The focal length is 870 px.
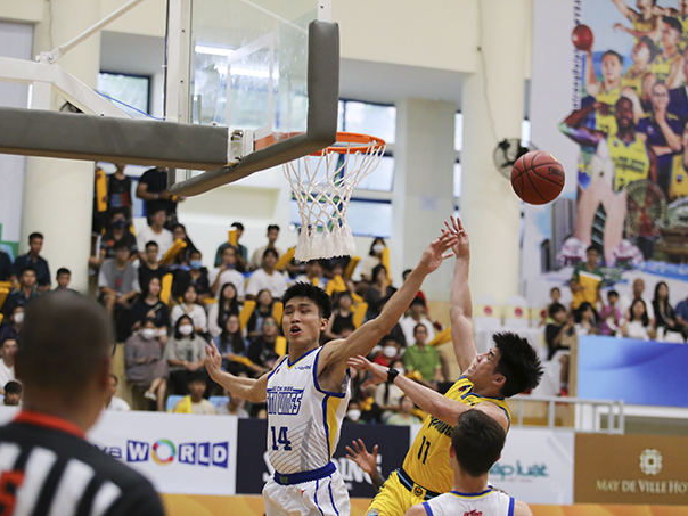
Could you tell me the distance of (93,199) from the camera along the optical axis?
505 inches

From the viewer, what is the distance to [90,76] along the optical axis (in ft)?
41.1

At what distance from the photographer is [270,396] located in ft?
17.4

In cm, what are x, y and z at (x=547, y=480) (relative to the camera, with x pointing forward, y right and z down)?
(1028, 240, 262)

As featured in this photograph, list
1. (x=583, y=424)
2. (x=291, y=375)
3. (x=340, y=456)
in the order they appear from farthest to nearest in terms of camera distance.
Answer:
(x=583, y=424), (x=340, y=456), (x=291, y=375)

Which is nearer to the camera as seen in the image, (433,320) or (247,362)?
(247,362)

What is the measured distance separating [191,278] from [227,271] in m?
0.49

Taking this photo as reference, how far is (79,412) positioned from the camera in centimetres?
181

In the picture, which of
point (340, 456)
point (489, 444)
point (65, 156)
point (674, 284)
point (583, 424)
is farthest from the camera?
point (674, 284)

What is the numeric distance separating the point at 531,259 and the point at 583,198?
1472 millimetres

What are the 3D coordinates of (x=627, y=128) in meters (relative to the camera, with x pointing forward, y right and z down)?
(15.31, 4.99, -2.29)

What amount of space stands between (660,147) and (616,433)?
6.45 meters

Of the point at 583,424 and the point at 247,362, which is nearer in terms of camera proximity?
the point at 247,362

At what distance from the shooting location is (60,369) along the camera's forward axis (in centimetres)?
180

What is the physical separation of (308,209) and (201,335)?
497 cm

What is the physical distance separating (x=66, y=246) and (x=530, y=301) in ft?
24.5

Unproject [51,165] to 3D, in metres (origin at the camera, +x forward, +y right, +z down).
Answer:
(12.53, -4.18, -1.32)

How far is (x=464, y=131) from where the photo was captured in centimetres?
1485

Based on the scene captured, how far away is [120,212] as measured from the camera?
12.2 meters

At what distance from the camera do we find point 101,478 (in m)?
1.69

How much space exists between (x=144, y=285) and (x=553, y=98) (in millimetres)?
7895

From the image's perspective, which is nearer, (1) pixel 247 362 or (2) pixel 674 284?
(1) pixel 247 362

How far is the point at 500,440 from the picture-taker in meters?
3.57
